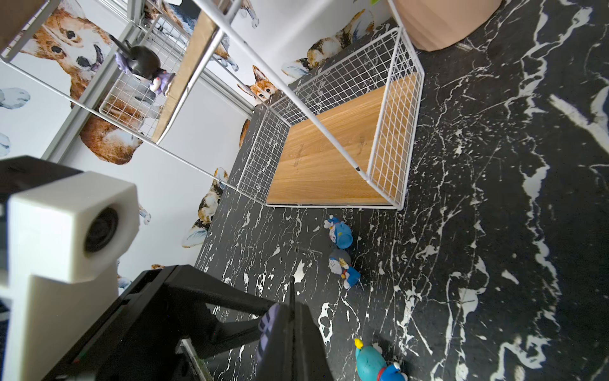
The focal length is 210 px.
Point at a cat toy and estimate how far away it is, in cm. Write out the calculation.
Location: (138, 61)
Edges: (132, 73), (149, 48)
Apparent size = sqrt((149 - 132)**2 + (73 - 48)**2) = 30 px
Physical size ~ 3.3 cm
Depth = focal length * physical size / apparent size = 210 * 3.3 / 30 = 23.1 cm
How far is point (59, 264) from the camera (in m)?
0.066
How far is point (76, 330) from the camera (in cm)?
9.2
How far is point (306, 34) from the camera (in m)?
0.542
